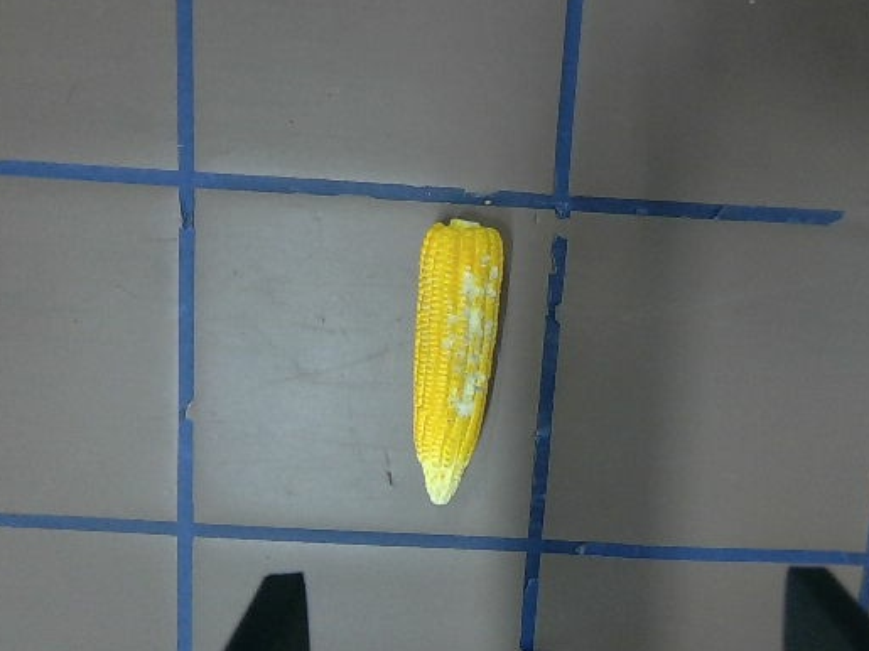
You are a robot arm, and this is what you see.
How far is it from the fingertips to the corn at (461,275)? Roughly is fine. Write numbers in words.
thirty-one centimetres
